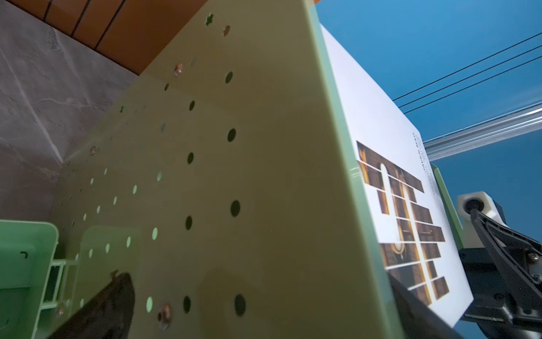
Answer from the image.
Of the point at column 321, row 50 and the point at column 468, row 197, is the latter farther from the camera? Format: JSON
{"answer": true}

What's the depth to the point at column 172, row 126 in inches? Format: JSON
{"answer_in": 5.7}

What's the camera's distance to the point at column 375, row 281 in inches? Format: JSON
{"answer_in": 2.7}

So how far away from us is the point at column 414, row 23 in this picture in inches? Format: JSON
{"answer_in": 16.2}

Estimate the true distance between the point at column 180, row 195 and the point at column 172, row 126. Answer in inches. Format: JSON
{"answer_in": 1.7}

